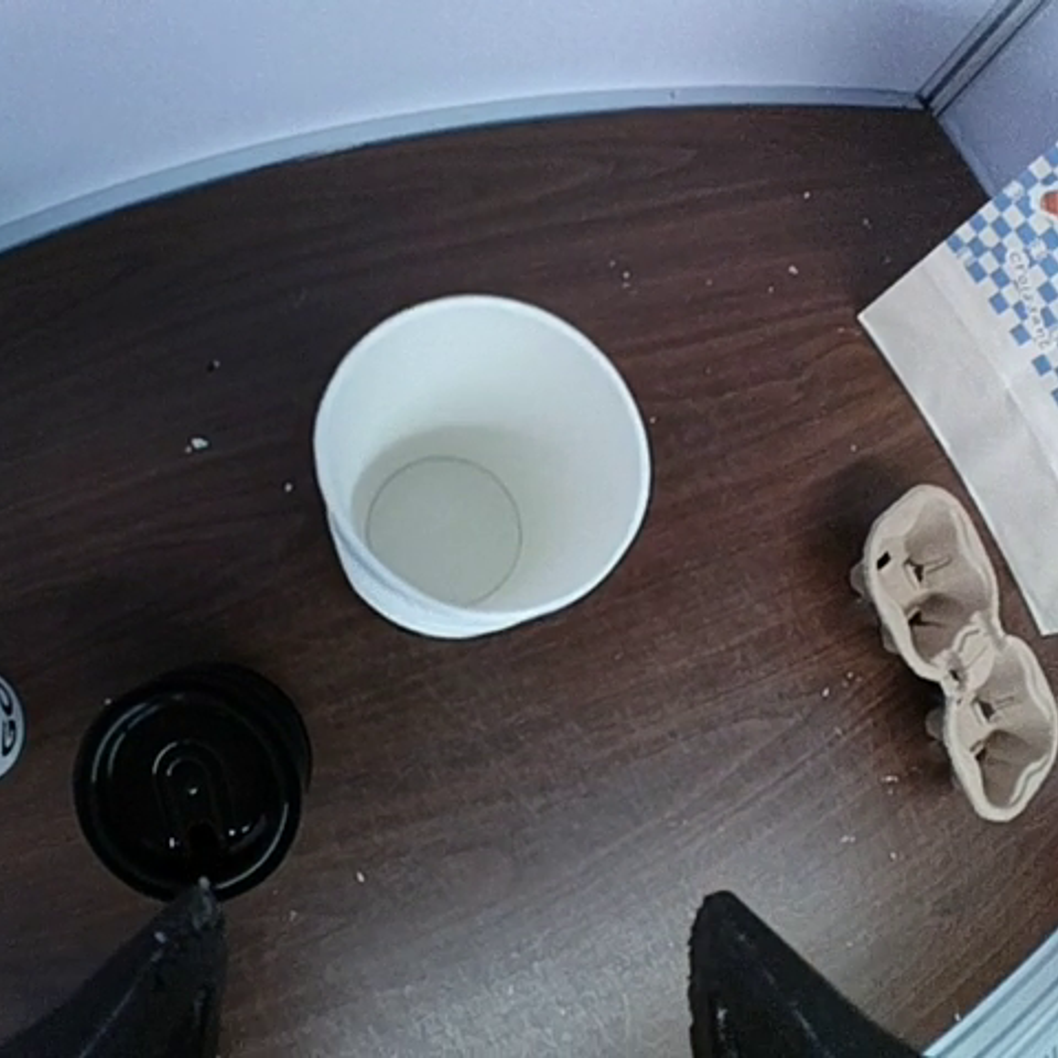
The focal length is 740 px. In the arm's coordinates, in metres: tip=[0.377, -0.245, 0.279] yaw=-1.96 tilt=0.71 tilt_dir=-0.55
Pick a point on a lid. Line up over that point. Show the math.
Lid: pixel (195, 765)
Where the gripper would land: (383, 805)
Error right in the image ~ -0.079 m
Error up in the image ~ 0.018 m
Image right, in the arm's axes = (cos(yaw), sin(yaw)) = (cos(-1.96), sin(-1.96)) = (-0.379, -0.925)
Image up, in the arm's axes = (-sin(yaw), cos(yaw)) = (0.925, -0.379)
Move = error right * image right + error up * image up = -0.079 * (-0.379, -0.925) + 0.018 * (0.925, -0.379) = (0.047, 0.066) m
New position = tip + move = (0.377, -0.245) + (0.047, 0.066) = (0.424, -0.179) m
Distance to move = sqrt(0.047**2 + 0.066**2) = 0.081 m
Lined up before the move (within 0.02 m)? 0.081 >= 0.02, so no
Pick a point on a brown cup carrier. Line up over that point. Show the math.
Brown cup carrier: pixel (924, 574)
Where the gripper would land: (383, 805)
Error right in the image ~ 0.341 m
Error up in the image ~ 0.126 m
Image right, in the arm's axes = (cos(yaw), sin(yaw)) = (cos(-1.96), sin(-1.96)) = (-0.379, -0.925)
Image up, in the arm's axes = (-sin(yaw), cos(yaw)) = (0.925, -0.379)
Move = error right * image right + error up * image up = 0.341 * (-0.379, -0.925) + 0.126 * (0.925, -0.379) = (-0.013, -0.363) m
New position = tip + move = (0.377, -0.245) + (-0.013, -0.363) = (0.364, -0.608) m
Distance to move = sqrt((-0.013)**2 + (-0.363)**2) = 0.363 m
Lined up before the move (within 0.02 m)? 0.363 >= 0.02, so no
